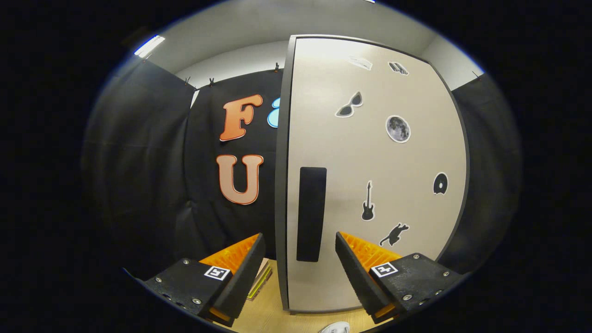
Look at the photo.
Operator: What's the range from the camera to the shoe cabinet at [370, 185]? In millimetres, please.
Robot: 188 mm
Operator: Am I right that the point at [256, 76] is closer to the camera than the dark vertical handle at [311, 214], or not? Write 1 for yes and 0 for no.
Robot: 0
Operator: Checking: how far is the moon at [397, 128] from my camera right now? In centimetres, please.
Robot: 18.2 cm
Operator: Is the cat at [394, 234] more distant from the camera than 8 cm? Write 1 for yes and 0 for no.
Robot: 1
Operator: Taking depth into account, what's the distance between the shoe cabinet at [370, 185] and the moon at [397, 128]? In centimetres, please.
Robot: 10.7 cm
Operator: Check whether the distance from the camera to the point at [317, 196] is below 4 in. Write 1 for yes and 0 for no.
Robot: 0
